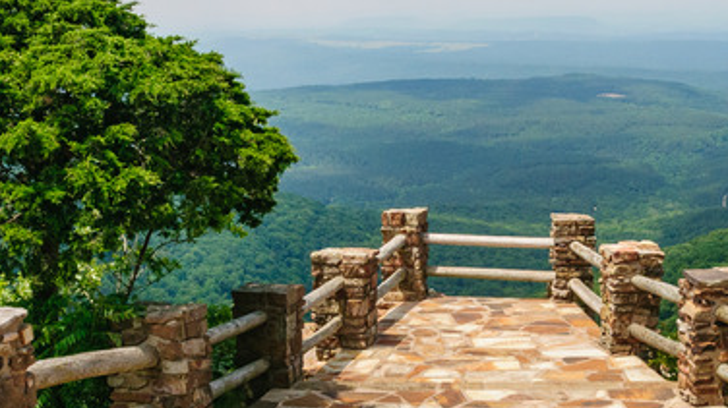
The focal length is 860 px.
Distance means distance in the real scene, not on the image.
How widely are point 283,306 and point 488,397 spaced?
195cm

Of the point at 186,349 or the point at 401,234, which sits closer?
the point at 186,349

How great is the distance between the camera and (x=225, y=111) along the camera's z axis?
28.1 feet

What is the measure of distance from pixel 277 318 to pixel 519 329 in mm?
4001

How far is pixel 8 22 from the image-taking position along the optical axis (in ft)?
30.0

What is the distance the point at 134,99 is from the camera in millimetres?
7829

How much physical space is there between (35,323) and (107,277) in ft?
9.74

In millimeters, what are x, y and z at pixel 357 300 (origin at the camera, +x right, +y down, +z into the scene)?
(-52, 1074, 9641)

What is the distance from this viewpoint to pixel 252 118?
9.28m

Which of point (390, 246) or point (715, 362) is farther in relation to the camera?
point (390, 246)

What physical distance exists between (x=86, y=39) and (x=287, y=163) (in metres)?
2.24

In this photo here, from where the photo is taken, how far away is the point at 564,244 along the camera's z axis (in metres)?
11.5

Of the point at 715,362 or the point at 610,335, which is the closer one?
the point at 715,362

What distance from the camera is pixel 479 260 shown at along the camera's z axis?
217 feet

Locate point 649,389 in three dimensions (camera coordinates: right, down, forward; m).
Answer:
(2.55, 1.67, 7.40)

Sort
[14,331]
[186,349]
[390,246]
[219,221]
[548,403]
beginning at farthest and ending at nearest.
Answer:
[390,246] → [219,221] → [548,403] → [186,349] → [14,331]

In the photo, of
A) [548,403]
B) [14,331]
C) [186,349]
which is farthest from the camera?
[548,403]

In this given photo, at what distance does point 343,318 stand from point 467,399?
8.19ft

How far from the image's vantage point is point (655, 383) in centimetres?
760

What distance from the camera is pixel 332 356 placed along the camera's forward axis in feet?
31.0

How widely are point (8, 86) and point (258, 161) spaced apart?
2177 millimetres

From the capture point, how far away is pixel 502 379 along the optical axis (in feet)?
26.6

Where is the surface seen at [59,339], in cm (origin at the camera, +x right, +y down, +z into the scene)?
(-243, 110, 745)
